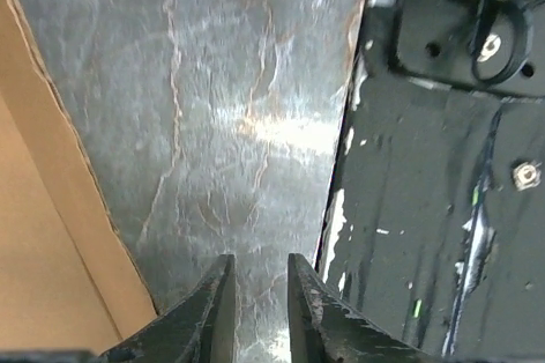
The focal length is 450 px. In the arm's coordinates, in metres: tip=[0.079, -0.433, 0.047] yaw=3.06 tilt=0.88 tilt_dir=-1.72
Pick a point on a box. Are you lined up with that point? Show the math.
Box: pixel (8, 259)
Going straight down, the gripper lands at: (251, 254)
Offset right in the picture ≈ -0.095 m
Offset up in the picture ≈ 0.000 m
Picture right, in the arm's axes = (cos(yaw), sin(yaw)) = (cos(3.06), sin(3.06)) = (-0.997, 0.082)
Picture up, in the arm's axes = (-sin(yaw), cos(yaw)) = (-0.082, -0.997)
Move = offset right × picture right + offset up × picture up = -0.095 × (-0.997, 0.082) + 0.000 × (-0.082, -0.997) = (0.095, -0.008) m
Goal = tip + move = (0.079, -0.433) + (0.095, -0.008) = (0.174, -0.441) m
Length of the move = √(0.095² + (-0.008)²) = 0.095 m
Lined up (within 0.02 m)? 0.095 ≥ 0.02, so no
